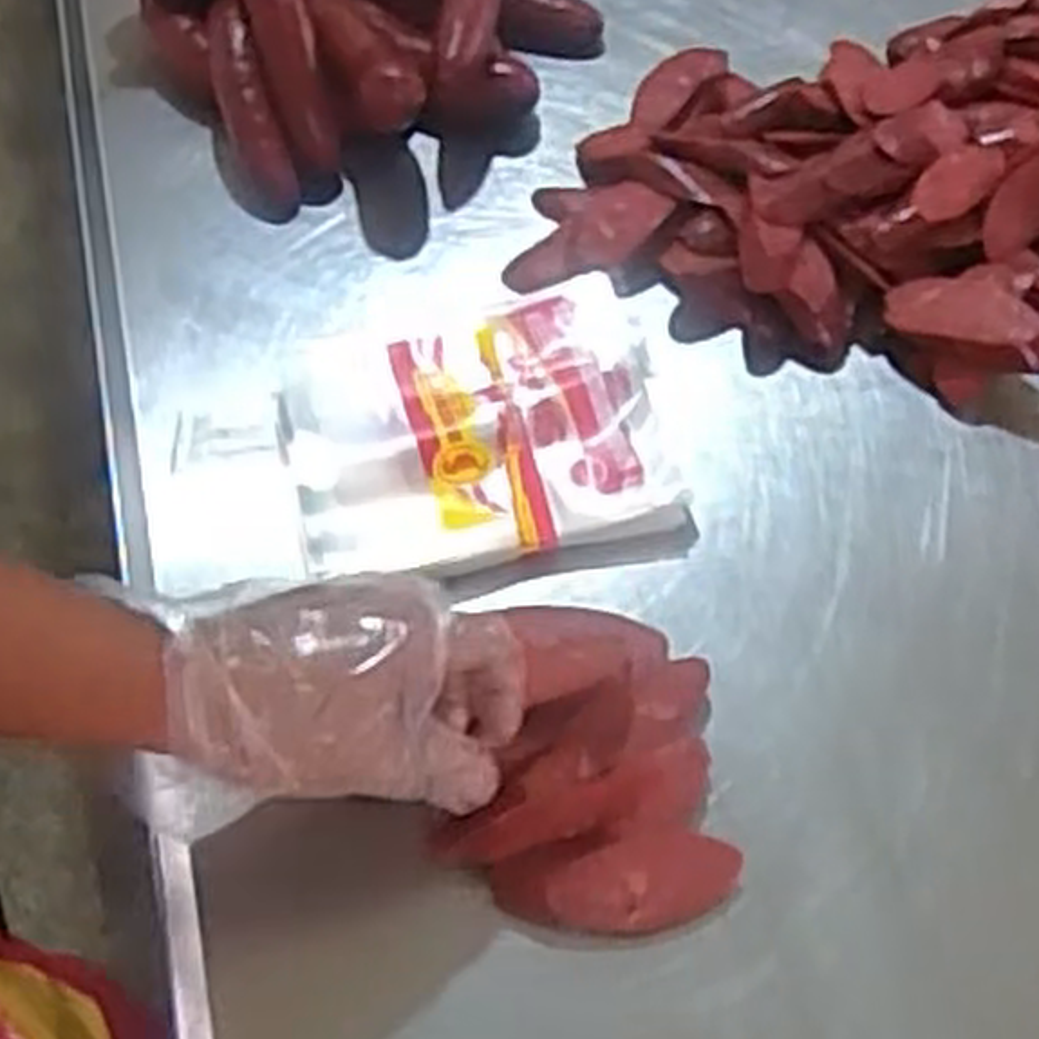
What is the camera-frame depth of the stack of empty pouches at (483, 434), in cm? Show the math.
Opposite edges: (290, 486), (658, 404)
Actual size parallel to the image plane ≈ 20.9 cm
Size in pixels = sqrt((658 - 290)^2 + (486 - 404)^2) = 377 px
Focal length ≈ 1440 px
Depth = focal length * actual size / size in pixels = 1440 * 20.9 / 377 = 79.8 cm
